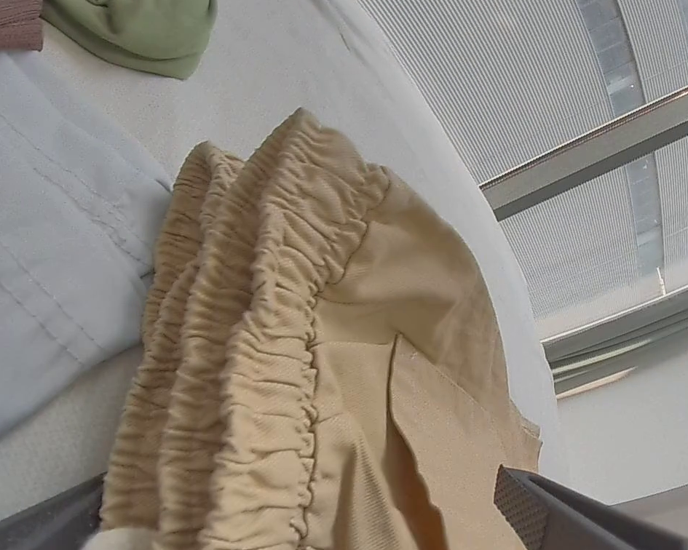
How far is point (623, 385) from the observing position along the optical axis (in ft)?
5.535

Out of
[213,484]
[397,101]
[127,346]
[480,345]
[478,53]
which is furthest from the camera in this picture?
[478,53]

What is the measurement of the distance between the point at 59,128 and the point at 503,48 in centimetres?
130.6

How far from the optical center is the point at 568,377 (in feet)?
5.947

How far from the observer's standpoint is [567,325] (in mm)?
1826

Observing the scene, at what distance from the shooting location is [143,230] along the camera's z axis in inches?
3.89

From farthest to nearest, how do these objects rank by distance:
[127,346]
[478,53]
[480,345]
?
[478,53]
[480,345]
[127,346]

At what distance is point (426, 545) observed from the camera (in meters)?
0.089

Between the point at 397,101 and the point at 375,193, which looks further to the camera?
the point at 397,101

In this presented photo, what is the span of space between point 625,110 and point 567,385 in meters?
1.377

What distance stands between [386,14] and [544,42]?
1.681 feet

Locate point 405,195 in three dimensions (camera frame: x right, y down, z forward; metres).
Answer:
(0.018, -0.024, 0.111)

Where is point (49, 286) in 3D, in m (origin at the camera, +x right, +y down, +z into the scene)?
(-0.066, 0.002, 0.070)

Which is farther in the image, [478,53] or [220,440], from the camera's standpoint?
[478,53]

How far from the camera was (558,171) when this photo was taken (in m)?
1.272

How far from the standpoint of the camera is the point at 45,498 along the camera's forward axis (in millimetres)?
59

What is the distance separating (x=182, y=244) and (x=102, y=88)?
73 millimetres

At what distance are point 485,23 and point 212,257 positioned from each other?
126.7 centimetres

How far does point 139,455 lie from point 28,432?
1.14 inches

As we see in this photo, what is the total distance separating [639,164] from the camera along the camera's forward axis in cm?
119.7

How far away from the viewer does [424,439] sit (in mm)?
131

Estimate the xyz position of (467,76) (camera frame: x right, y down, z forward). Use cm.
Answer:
(40.5, -63.8, 111.9)
